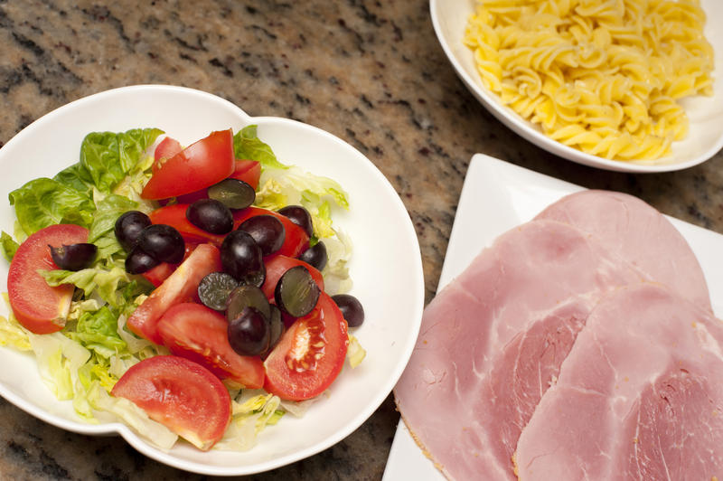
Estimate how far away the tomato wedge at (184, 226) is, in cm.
71.3
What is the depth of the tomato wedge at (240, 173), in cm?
73.8
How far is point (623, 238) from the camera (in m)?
0.84
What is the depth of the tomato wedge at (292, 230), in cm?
73.0
